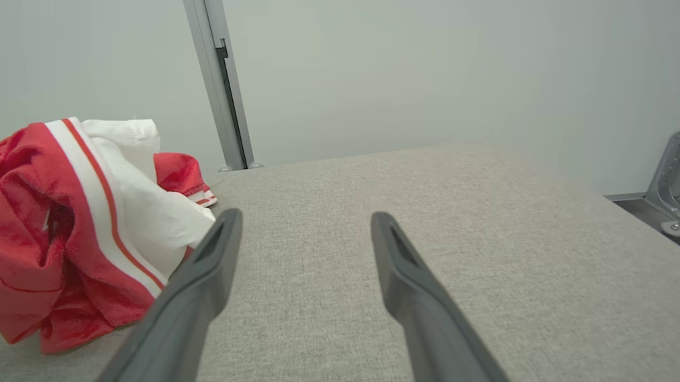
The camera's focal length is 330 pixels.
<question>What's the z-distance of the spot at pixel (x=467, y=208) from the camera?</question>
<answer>Roughly 31.4 centimeters.</answer>
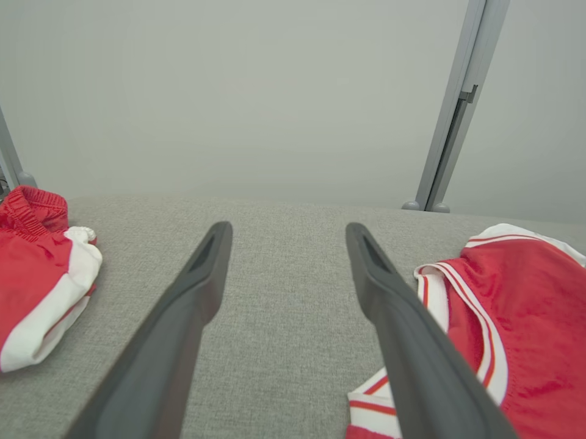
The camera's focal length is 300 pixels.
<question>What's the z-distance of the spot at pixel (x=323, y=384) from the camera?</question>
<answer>Roughly 18.8 centimeters.</answer>
